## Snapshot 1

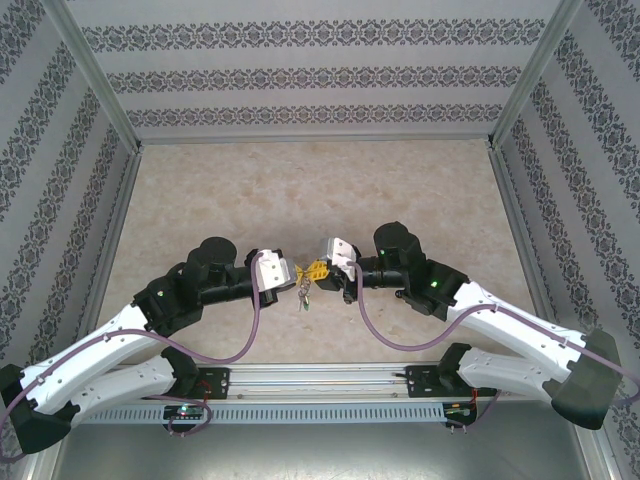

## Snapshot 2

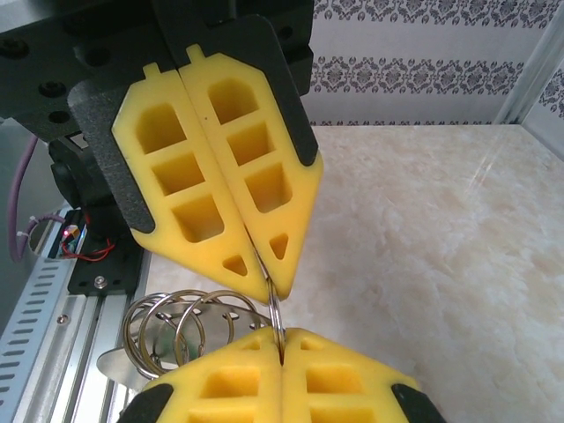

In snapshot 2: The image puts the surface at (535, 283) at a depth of 0.426 metres.
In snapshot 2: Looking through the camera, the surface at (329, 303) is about 0.388 metres away.
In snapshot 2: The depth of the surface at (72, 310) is 0.360 metres.
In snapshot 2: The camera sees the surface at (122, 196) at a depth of 0.083 metres.
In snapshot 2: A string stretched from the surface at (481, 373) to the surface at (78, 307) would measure 0.418 metres.
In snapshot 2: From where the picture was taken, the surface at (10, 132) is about 0.574 metres away.
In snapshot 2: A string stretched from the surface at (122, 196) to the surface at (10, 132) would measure 0.657 metres.
